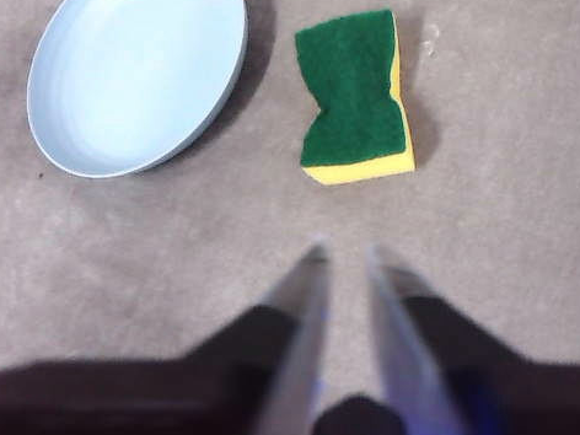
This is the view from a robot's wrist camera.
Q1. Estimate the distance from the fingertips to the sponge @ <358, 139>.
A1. About 19.6cm.

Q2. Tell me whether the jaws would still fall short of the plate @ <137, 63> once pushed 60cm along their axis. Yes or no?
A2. No.

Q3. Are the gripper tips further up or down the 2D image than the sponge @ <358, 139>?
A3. Down.

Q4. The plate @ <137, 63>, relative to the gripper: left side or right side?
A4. Left.

